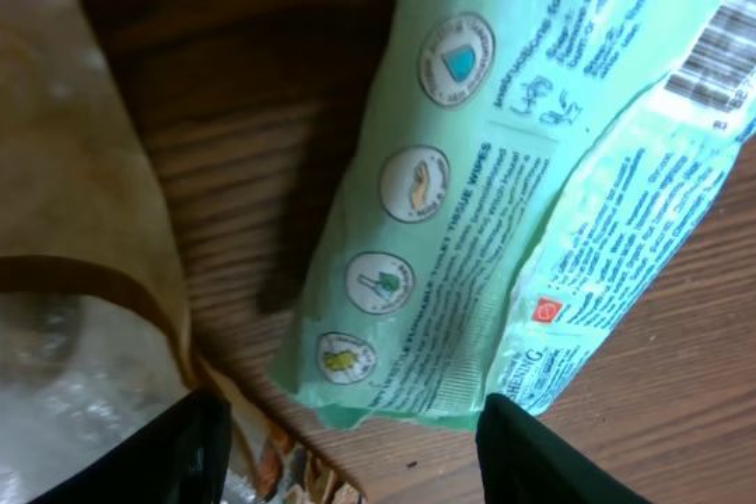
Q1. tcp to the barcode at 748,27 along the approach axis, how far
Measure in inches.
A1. 0.3 in.

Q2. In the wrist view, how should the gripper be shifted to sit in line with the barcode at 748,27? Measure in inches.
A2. 2.5 in to the right, 2.9 in up.

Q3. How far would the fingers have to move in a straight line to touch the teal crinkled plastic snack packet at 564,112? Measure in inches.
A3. 2.8 in.

